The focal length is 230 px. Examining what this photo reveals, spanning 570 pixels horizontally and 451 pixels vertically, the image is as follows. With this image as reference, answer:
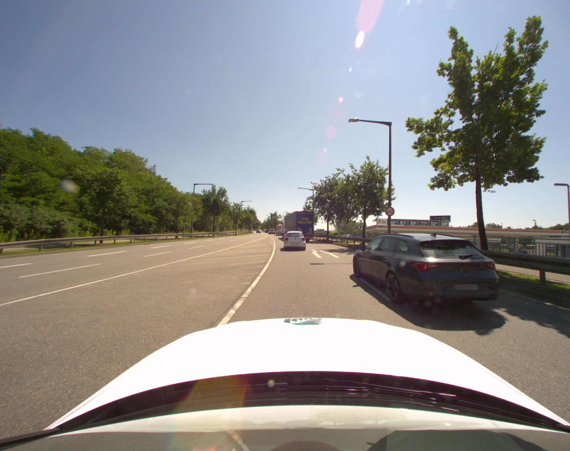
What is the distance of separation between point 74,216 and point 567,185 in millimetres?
45027

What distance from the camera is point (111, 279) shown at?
758 cm

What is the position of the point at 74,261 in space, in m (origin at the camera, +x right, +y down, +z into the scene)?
(-10.46, 1.79, 12.40)

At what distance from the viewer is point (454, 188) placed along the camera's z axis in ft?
30.7

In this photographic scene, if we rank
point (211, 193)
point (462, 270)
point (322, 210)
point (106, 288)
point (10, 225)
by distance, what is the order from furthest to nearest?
point (211, 193) → point (322, 210) → point (10, 225) → point (106, 288) → point (462, 270)

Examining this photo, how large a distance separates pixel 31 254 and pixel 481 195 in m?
23.1

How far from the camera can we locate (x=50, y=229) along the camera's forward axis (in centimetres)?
2150

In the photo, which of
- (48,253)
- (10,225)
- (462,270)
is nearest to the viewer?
(462,270)

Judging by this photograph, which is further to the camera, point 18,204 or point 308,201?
point 308,201

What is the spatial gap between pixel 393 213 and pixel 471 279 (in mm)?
11813

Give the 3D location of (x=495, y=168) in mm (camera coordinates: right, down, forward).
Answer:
(6714, -1784, 7066)

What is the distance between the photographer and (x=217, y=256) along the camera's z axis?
14.0 m

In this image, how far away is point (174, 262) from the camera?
11660 millimetres

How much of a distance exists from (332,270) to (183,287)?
518cm

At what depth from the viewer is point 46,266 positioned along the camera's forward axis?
10.9 metres

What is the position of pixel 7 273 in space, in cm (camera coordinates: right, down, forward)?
(-1007, 174, 920)

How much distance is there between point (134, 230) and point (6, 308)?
32439mm

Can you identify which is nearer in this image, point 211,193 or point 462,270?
point 462,270

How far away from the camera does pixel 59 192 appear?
25.8 metres

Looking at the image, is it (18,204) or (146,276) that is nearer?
(146,276)

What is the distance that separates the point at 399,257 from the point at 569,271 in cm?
373

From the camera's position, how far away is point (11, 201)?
2148 centimetres

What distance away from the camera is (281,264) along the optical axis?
411 inches
